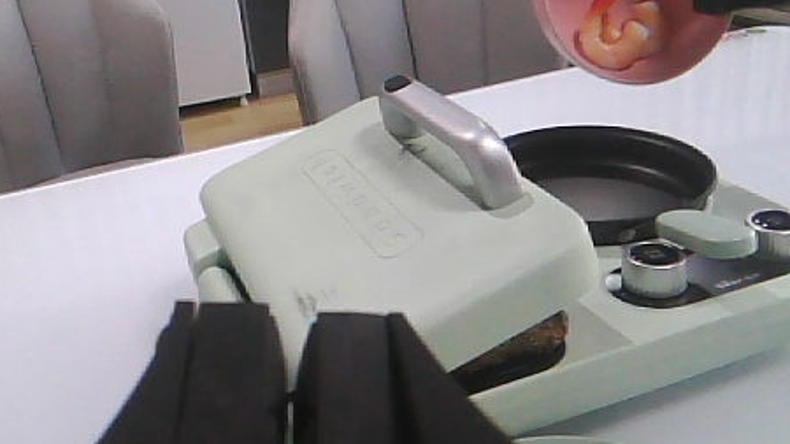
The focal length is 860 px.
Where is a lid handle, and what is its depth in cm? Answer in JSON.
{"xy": [413, 109], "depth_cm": 50.2}
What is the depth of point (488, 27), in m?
1.476
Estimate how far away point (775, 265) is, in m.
0.494
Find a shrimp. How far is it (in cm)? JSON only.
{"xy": [611, 48], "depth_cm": 54.3}
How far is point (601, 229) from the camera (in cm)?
53.4
